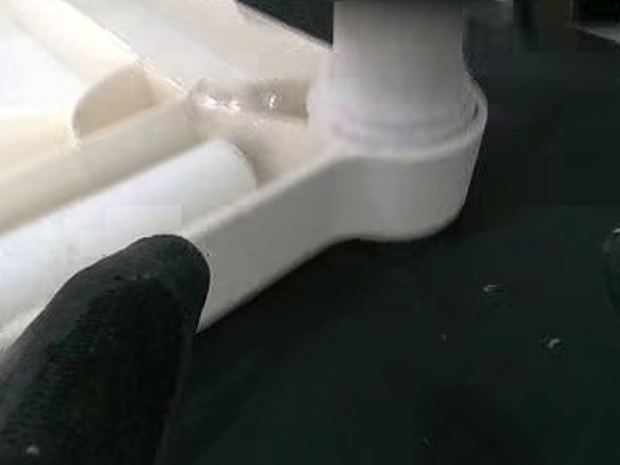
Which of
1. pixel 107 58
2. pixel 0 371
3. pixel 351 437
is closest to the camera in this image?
pixel 0 371

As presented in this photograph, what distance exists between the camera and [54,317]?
74mm

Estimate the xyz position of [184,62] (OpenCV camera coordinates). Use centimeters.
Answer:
(-6.0, -8.1, 30.9)

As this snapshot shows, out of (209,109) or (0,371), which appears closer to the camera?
(0,371)

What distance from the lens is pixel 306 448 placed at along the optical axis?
18.1 cm

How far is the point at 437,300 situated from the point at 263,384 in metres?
0.064

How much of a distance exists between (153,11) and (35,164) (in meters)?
0.174

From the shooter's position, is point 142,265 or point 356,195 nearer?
point 142,265

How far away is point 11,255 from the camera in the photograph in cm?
17.8

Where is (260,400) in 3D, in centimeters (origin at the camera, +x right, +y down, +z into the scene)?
(-1.4, 4.8, 19.2)

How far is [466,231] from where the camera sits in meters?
0.240

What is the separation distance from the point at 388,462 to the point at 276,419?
0.033 meters

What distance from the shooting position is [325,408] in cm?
19.0

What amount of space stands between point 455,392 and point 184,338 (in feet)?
0.405

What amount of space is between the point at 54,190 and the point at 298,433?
104mm

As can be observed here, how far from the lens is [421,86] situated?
0.652 feet

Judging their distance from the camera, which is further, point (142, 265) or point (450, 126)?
point (450, 126)

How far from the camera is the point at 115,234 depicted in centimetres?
18.5

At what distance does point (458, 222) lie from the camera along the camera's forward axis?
244 millimetres

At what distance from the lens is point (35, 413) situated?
65mm

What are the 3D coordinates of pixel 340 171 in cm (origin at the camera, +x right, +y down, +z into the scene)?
(1.0, -2.0, 20.7)

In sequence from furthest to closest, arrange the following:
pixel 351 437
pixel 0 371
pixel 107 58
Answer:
pixel 107 58 > pixel 351 437 > pixel 0 371
